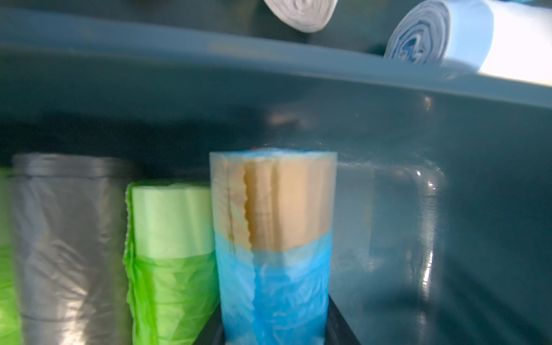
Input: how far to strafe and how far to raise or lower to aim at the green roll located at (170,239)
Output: The planar move that aligns the end effector with the green roll located at (170,239) is 3.9 cm left and 3.8 cm up.
